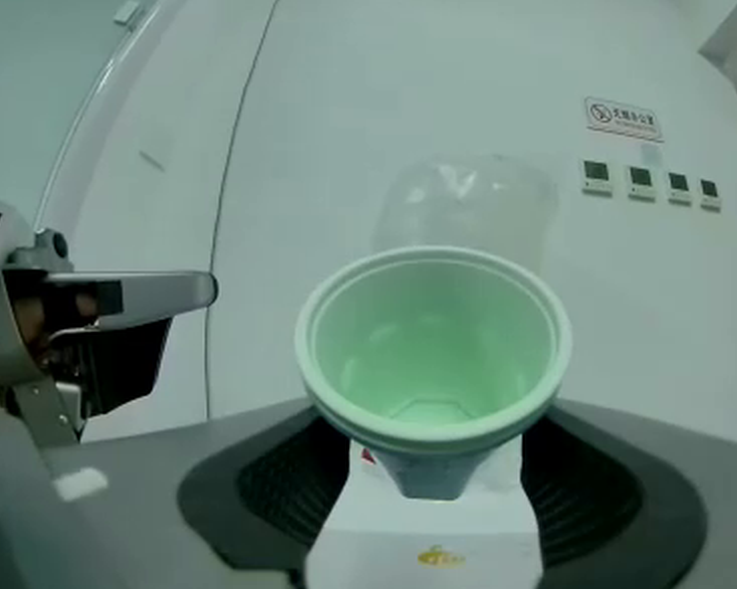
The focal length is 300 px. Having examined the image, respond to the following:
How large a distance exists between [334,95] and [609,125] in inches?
30.87

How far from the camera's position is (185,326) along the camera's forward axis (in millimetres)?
717

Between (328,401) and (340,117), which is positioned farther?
(340,117)

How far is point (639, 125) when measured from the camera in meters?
0.560

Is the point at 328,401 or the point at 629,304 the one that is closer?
the point at 328,401

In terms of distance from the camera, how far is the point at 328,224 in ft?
2.252

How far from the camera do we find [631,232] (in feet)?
1.802

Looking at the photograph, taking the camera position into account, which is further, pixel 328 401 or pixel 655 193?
pixel 655 193

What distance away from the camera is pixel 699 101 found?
20.24 inches

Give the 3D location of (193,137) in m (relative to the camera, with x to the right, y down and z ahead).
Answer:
(-0.534, -0.434, 0.788)

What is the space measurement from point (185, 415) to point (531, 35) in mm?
1450

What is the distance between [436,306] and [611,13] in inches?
57.40

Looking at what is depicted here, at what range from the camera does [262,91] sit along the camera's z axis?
77.4 centimetres

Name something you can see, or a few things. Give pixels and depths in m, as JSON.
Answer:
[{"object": "cup", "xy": [434, 348], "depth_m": 0.110}]

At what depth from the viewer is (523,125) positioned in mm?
627

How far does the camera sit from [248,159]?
747mm

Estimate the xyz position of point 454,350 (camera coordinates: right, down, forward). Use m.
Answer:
(0.031, 0.021, 0.108)

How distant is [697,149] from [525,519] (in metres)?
1.115
